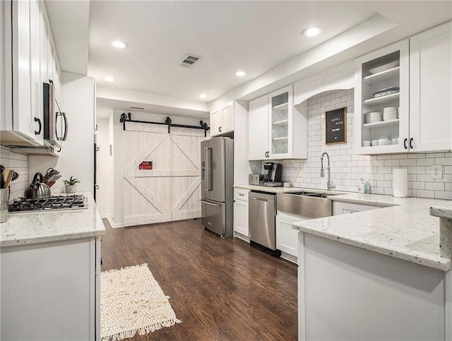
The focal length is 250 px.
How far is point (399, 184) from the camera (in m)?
2.439
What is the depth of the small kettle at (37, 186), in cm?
230.7
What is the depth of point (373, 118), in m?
2.549
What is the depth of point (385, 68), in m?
2.481
